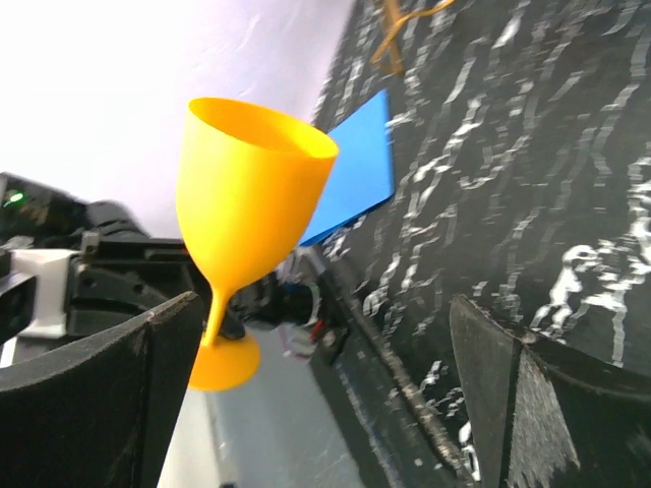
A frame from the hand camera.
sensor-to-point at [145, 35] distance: 0.679m
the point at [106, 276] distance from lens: 0.312m
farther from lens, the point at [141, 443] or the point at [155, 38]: The point at [155, 38]
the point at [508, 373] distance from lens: 0.093m
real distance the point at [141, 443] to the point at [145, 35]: 0.717m
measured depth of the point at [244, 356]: 0.311m
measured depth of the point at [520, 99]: 0.389m
